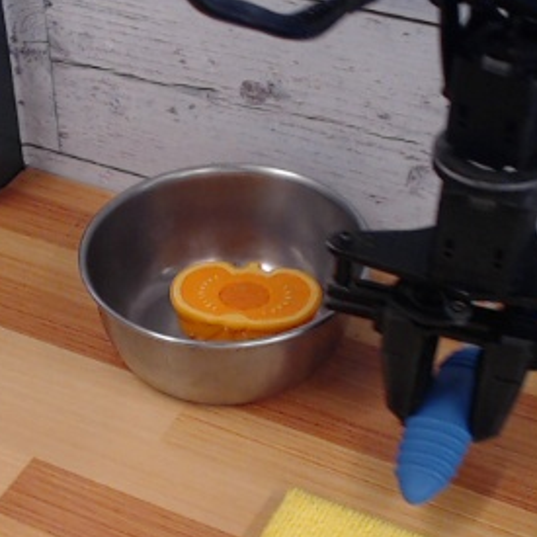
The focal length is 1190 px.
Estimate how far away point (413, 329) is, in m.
0.41
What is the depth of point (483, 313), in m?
0.42
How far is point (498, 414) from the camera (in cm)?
42.4
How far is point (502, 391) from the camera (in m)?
0.42
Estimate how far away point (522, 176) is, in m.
0.36
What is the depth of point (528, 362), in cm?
40.4
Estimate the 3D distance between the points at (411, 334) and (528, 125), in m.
0.09
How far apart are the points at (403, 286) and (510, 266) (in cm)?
4.2
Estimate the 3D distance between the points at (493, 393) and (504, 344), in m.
0.02
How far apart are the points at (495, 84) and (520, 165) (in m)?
0.03
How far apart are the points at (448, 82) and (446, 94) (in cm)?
0.6
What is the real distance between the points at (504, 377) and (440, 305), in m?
0.03
